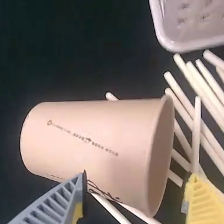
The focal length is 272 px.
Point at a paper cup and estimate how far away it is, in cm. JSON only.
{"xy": [95, 150], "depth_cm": 14.5}
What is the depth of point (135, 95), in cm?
21.7
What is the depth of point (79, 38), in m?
0.229
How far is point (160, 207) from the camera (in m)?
0.202
